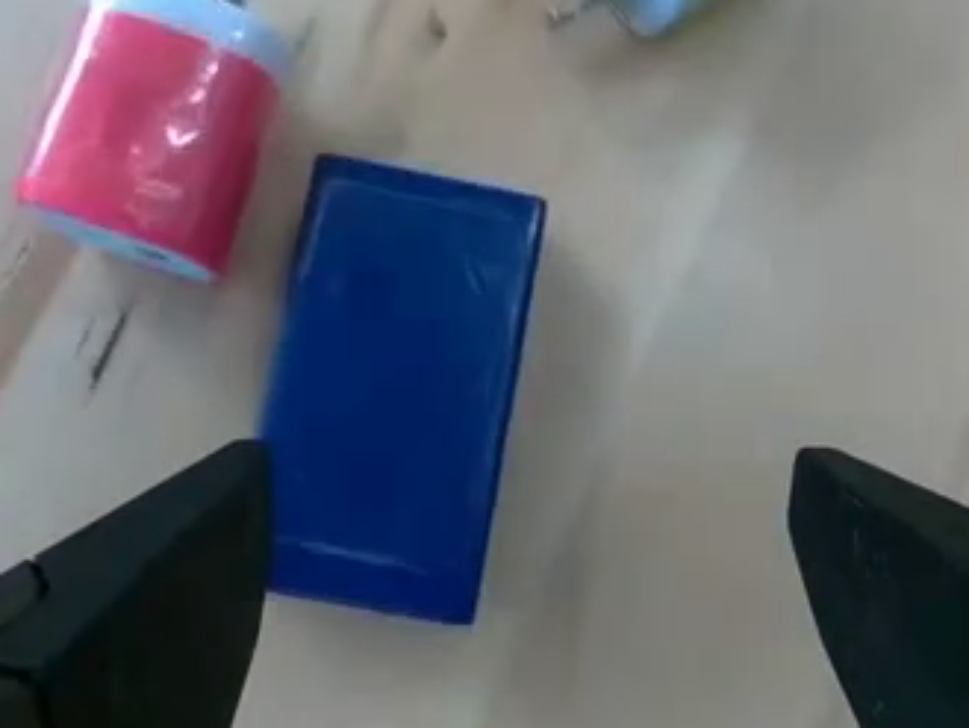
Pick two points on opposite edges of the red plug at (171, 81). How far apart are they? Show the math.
Actual span ≈ 2.6 cm
Edge pixels: (78, 50), (271, 114)
Apparent span = √((271 − 78)² + (114 − 50)²) = 203 px
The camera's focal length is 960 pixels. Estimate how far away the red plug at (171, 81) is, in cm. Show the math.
Depth = focal length × actual span / apparent span = 960 × 2.6 / 203 = 12.3 cm
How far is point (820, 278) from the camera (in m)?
0.15
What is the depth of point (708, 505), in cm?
14.6
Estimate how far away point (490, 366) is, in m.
0.13
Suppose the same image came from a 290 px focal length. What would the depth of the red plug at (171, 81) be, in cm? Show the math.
Depth = focal length × actual span / apparent span = 290 × 2.6 / 203 = 3.7 cm
